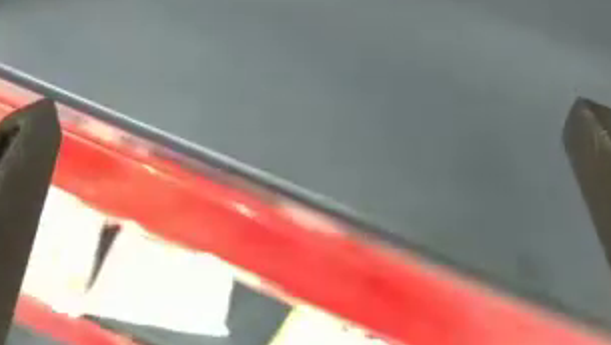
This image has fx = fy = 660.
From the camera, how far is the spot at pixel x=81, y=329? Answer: ~64.9 centimetres.
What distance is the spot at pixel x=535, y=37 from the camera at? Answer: ~32.4 centimetres.
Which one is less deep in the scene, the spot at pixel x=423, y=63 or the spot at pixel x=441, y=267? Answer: The spot at pixel x=441, y=267.
